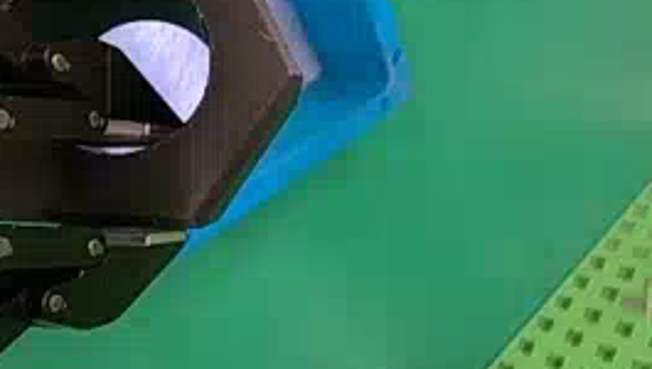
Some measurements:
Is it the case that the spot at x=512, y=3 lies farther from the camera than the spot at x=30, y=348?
Yes.
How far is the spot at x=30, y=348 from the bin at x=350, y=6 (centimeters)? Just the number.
34.0
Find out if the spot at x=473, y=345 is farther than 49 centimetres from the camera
Yes.
